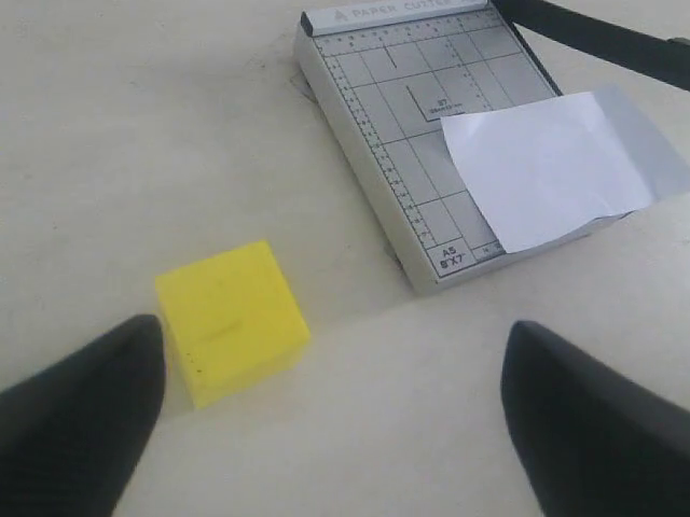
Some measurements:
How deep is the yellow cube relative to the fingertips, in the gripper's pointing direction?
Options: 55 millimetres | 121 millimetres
121 millimetres
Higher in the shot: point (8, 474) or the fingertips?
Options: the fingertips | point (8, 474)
the fingertips
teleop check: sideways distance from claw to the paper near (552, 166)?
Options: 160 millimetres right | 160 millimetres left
160 millimetres right
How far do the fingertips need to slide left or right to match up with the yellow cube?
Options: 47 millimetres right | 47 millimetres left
47 millimetres left
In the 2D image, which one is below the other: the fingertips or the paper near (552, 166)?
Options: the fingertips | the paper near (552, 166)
the fingertips
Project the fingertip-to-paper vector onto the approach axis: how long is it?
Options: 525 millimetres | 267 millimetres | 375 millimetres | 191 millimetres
267 millimetres
